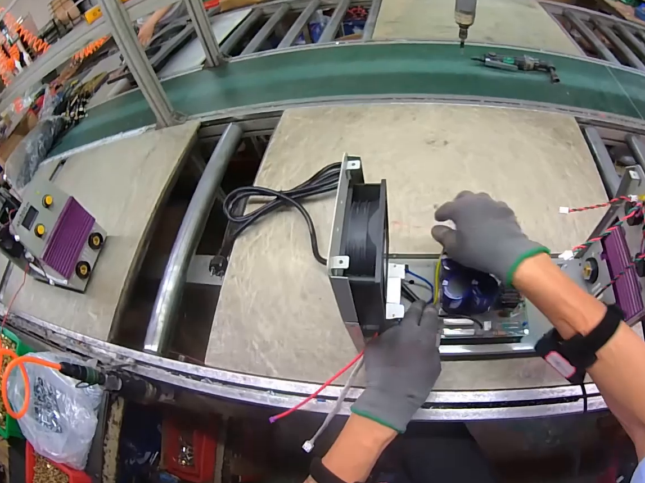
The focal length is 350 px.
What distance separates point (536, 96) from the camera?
2.227ft

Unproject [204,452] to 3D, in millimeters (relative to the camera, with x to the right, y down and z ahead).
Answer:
(-325, 521, 726)

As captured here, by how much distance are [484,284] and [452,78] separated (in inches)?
24.60

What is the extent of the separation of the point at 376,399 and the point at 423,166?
17.12 inches

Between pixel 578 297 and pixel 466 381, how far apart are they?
0.660 ft

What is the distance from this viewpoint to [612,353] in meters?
0.21

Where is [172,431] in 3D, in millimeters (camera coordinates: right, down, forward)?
(-426, 491, 763)

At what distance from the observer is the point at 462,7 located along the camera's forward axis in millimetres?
514

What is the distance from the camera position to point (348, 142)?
68.2 centimetres

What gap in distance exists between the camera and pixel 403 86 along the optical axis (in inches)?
31.20

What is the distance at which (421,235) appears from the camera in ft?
1.79

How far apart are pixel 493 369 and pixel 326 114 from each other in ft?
2.04

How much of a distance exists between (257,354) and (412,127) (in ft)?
1.72

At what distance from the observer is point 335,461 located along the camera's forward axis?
1.029ft

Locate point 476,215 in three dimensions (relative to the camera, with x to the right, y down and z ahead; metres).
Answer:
(0.159, -0.028, 0.335)

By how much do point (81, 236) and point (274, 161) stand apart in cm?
46.0

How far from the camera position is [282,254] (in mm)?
584

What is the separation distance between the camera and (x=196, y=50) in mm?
1202
